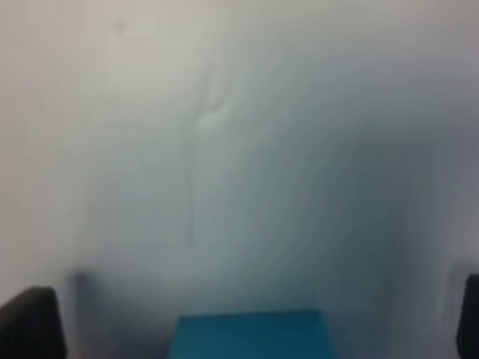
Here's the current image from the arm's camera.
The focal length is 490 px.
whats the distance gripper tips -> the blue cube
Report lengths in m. 0.010
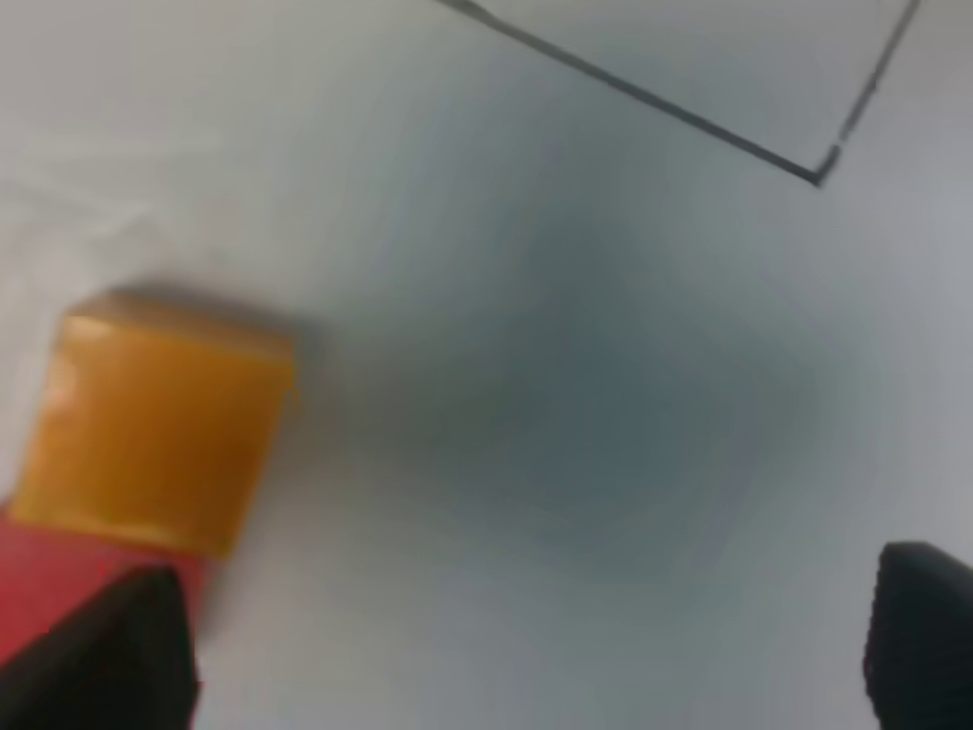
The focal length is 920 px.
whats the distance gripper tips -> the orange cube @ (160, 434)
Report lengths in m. 0.082
